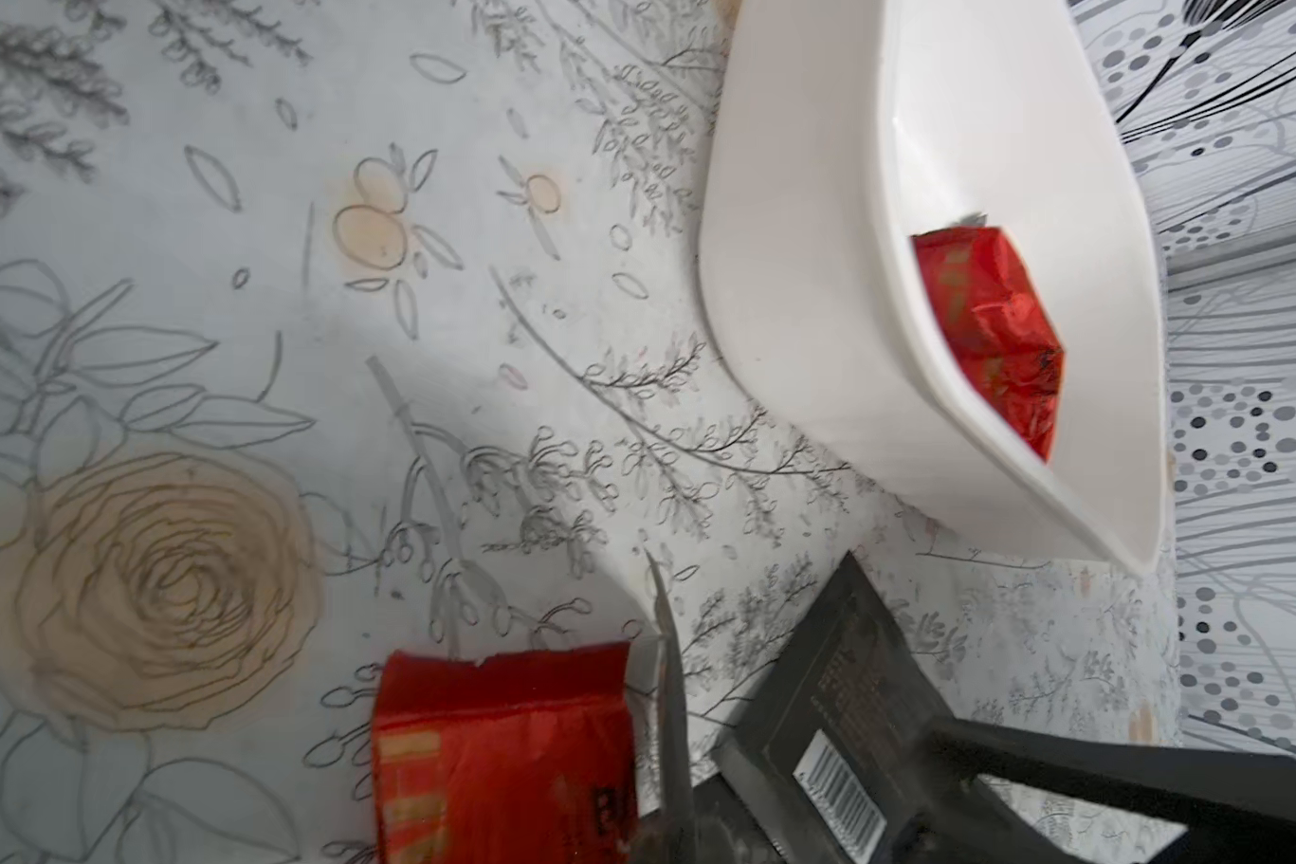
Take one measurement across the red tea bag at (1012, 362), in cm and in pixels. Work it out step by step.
Real span ≈ 7.4 cm
Edge pixels: (949, 228), (1052, 447)
Span in pixels = sqrt((1052 - 949)^2 + (447 - 228)^2) = 242 px
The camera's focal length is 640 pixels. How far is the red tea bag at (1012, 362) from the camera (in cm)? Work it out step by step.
Distance from the camera = focal length * real span / span in pixels = 640 * 7.4 / 242 = 19.6 cm
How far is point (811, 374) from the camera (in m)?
0.160
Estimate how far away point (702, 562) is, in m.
0.173
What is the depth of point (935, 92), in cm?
24.4
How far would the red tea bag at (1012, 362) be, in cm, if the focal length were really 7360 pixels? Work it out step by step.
Distance from the camera = focal length * real span / span in pixels = 7360 * 7.4 / 242 = 225.1 cm
